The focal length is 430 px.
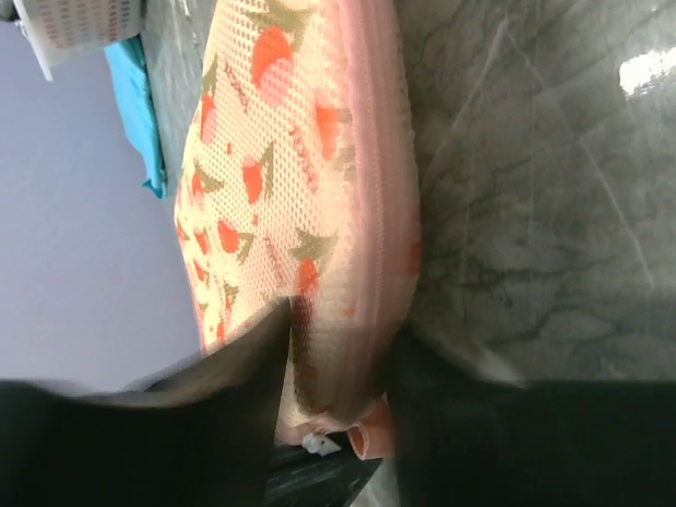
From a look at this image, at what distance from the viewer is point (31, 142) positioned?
726 millimetres

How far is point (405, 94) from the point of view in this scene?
115 millimetres

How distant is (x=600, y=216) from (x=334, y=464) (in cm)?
12.6

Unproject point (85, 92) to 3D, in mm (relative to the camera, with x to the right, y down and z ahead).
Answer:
(-446, -285, 765)

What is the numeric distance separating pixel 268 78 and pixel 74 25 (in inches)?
14.25

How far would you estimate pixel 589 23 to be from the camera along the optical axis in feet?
0.274

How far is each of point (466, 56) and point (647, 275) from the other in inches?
2.71

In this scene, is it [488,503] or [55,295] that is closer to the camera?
[488,503]

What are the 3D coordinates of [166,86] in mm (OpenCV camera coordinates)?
(-182, -177, 457)

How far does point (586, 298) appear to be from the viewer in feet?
0.329

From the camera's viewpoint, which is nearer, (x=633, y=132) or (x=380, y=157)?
(x=633, y=132)

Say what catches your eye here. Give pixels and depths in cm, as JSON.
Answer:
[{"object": "bag", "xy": [286, 191], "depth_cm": 14.1}]

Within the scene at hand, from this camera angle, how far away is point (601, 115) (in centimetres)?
8.6

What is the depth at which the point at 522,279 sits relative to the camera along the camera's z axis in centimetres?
11.6

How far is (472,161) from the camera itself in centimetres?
12.0

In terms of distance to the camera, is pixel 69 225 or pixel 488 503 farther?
pixel 69 225

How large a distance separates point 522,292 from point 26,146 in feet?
2.801

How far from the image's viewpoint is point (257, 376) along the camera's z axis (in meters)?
0.082
